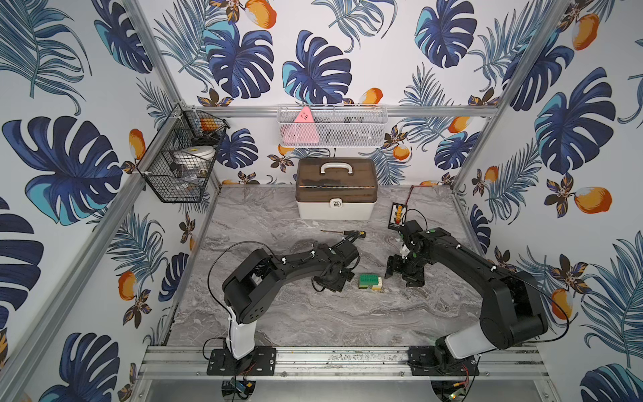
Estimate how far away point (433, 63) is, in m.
0.832
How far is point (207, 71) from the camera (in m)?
0.855
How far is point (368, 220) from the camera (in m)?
1.091
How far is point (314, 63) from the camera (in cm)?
83.2
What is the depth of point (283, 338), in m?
0.809
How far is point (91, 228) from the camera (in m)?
0.590
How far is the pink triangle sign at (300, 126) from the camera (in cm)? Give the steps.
Actual size ≈ 12.2 cm
Endpoints: (300, 109), (300, 143)
Size in pixels = 143 - 109 = 34 px
Focal length ≈ 250 px
Distance from the camera = focal length * actual size / size in pixels = 250 * 12.2 / 34 = 89.7 cm
